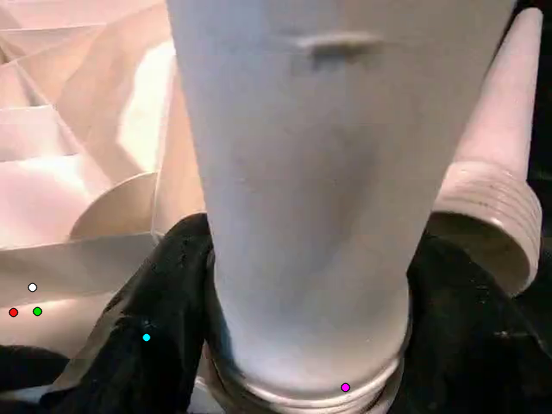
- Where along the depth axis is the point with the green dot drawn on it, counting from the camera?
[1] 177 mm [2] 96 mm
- 1
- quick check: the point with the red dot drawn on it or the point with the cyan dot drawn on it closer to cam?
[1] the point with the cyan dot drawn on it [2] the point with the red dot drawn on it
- 1
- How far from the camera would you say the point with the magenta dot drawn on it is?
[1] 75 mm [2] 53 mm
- 1
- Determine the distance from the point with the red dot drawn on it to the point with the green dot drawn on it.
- 13 mm
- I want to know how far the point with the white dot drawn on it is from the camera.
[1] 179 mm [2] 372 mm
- 1
